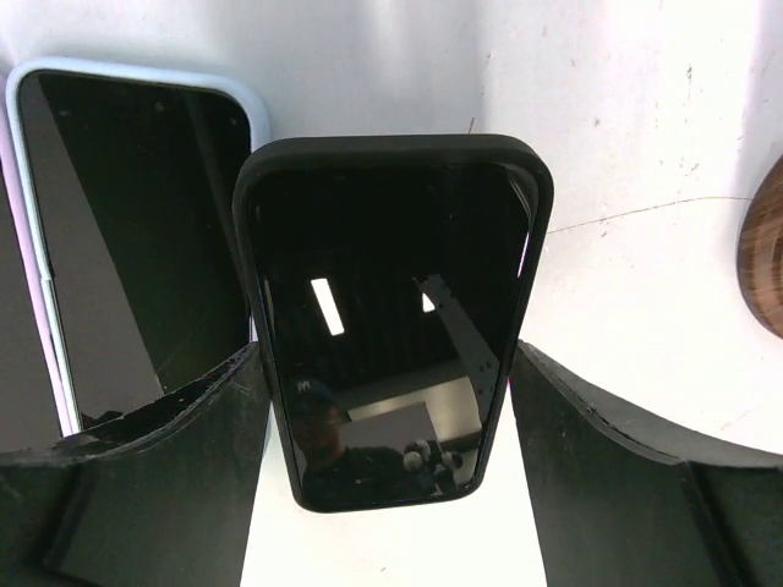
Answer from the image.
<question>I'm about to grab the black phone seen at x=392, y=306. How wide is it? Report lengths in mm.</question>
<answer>75 mm</answer>
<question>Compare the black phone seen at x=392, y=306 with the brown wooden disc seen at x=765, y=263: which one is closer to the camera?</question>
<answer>the black phone</answer>
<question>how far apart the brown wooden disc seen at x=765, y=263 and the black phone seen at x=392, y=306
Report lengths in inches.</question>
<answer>5.1 in</answer>
